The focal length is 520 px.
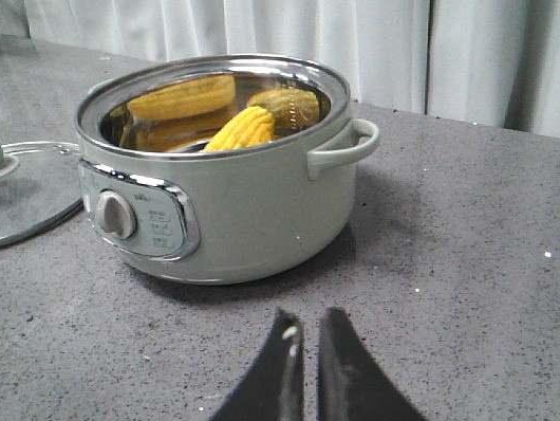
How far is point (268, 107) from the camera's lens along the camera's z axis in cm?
54.2

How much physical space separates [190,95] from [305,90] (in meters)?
0.119

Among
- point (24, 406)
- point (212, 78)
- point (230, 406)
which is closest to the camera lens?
point (230, 406)

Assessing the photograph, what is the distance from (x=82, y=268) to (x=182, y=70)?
216 millimetres

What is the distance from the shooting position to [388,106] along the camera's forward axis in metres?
0.751

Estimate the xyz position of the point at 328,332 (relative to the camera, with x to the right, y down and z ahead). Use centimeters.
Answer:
(1.0, 2.5, 10.4)

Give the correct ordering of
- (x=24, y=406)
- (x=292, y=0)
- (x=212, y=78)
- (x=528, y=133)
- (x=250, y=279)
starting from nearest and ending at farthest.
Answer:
(x=24, y=406)
(x=250, y=279)
(x=212, y=78)
(x=528, y=133)
(x=292, y=0)

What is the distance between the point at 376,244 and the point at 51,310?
28.7 cm

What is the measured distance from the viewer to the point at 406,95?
2.385 feet

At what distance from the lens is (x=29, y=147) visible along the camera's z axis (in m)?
0.719

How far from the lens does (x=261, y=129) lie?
50.2 centimetres

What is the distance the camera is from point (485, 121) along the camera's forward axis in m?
0.684

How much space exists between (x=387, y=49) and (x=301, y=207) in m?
0.397

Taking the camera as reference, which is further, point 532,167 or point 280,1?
point 280,1

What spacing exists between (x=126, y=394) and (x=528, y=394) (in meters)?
0.269

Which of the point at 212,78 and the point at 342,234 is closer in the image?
the point at 342,234

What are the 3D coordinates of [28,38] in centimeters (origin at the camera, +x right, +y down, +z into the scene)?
(-59.2, -40.4, 125.6)

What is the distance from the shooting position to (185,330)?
40.8cm

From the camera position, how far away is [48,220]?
551 millimetres

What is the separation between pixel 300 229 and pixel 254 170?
0.070 metres

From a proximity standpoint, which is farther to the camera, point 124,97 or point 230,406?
point 124,97

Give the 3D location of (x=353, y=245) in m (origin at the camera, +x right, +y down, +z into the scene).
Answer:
(0.069, 0.033, 0.482)

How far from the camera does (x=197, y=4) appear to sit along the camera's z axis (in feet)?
2.960
